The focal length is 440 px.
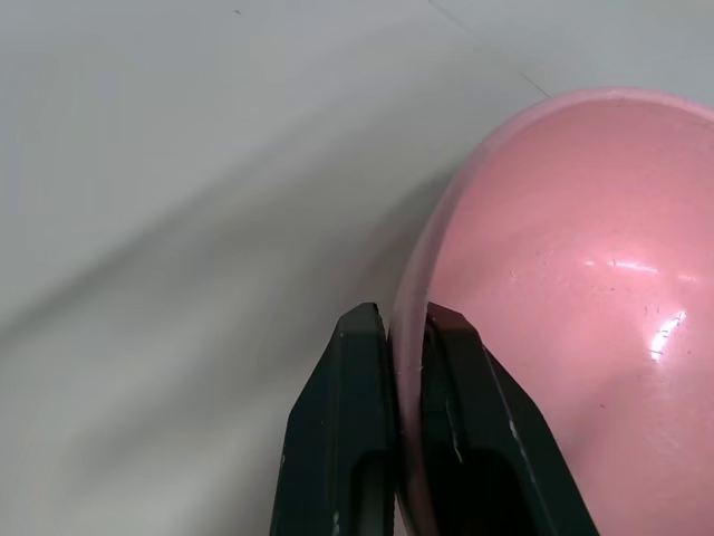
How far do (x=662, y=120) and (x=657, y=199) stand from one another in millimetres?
36

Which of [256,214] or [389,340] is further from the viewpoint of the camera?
[256,214]

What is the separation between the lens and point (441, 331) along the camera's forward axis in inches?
2.88

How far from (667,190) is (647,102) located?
0.04m

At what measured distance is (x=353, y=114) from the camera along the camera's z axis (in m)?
0.17

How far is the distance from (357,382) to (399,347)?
11 mm

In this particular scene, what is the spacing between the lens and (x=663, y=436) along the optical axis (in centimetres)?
13.3

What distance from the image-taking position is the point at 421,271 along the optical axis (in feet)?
0.25

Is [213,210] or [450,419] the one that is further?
[213,210]

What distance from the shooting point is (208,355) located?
4.81 inches

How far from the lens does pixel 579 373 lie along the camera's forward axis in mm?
131

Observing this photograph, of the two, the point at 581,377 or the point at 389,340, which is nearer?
the point at 389,340

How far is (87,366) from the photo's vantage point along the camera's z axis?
0.376 feet

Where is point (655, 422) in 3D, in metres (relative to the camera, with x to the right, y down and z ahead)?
(0.093, 0.047, 0.133)

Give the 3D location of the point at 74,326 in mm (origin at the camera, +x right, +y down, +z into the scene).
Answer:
(-74, 16, 117)

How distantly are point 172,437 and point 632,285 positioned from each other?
142 millimetres

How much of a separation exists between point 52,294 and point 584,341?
0.15m

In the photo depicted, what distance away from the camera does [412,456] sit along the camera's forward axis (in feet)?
0.21

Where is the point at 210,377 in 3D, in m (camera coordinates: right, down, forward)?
(-0.038, 0.030, 0.120)

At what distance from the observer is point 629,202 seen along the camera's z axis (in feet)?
0.42

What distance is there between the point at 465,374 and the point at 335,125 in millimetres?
123
